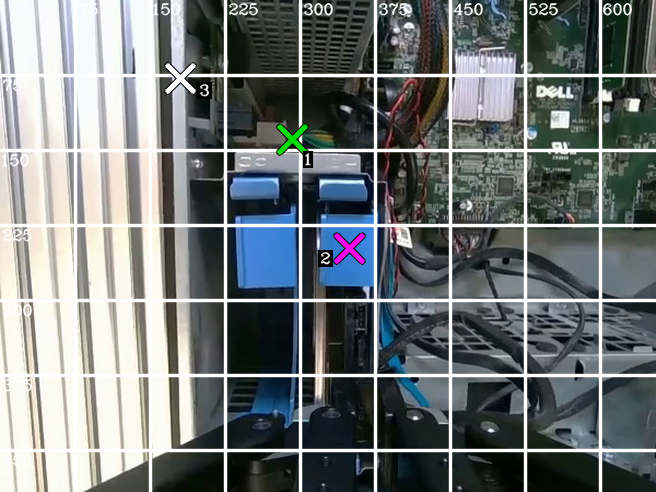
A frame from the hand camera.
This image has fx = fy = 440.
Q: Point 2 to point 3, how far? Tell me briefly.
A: approx 78 mm
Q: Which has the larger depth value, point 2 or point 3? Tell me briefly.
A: The more distant is point 2.
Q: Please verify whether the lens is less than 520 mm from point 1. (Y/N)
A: Y
